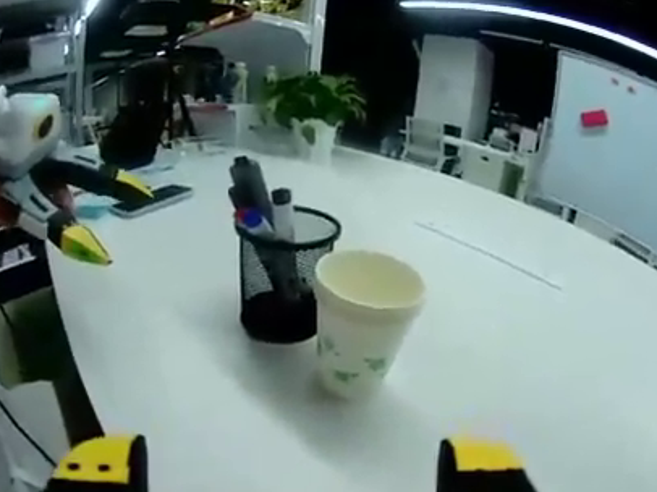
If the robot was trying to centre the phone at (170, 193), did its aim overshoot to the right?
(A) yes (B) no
(A)
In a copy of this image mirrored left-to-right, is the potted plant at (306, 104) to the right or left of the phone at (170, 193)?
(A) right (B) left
(B)
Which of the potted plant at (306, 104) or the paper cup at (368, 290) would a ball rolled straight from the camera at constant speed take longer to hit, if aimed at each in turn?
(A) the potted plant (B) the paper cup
(A)
